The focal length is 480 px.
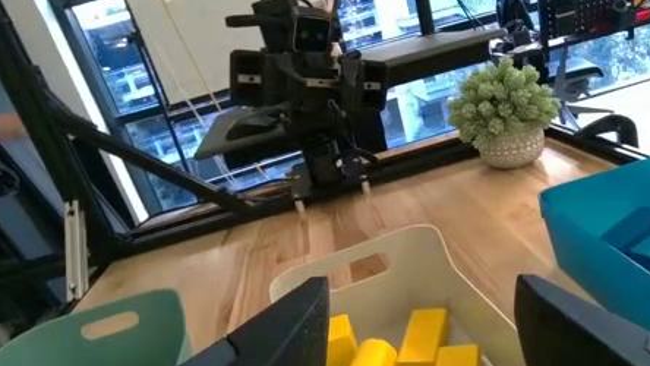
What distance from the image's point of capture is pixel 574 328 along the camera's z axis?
0.072 metres

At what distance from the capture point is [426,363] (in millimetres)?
313

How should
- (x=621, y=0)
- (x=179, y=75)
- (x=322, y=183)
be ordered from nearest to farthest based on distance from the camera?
(x=322, y=183) → (x=621, y=0) → (x=179, y=75)

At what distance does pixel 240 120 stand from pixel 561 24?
2.011 metres

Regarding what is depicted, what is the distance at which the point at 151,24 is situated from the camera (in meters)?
3.297

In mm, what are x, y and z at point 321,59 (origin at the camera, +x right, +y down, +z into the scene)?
(-2, -151, 598)

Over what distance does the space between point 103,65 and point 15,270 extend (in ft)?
9.992

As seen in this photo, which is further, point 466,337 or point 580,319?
point 466,337

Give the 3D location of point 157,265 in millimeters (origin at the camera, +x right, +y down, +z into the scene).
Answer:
(-238, 120, 706)

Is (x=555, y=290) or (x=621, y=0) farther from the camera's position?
(x=621, y=0)

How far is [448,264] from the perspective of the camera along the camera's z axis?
1.168 feet

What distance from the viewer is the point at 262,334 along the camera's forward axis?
7.6 cm

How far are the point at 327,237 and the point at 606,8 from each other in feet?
8.465

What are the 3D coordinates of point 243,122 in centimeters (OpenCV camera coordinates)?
(-19.4, -14.7, 121.0)

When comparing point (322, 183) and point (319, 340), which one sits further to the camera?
point (322, 183)

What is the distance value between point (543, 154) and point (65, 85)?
11.035 ft

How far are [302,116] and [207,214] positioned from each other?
23.9 centimetres

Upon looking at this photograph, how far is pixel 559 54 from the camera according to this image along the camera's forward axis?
2.688 metres

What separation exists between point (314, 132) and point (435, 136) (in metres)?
0.250

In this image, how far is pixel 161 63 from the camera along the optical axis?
337.9 cm

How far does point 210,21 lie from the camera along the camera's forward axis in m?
3.250

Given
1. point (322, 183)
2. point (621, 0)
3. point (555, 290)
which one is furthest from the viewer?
point (621, 0)

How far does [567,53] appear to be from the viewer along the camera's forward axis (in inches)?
112.85
